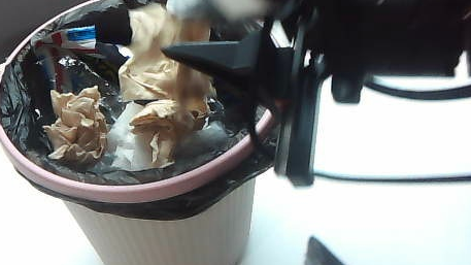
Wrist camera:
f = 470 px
Suppose the image is mirrored across its vertical midline. Is the beige paper wad at 158,67 then right or left of centre? -> Right.
If the photo were read like a map with north at the top, which of the can at 170,247 or the beige paper wad at 158,67 would be further south? -> The can.
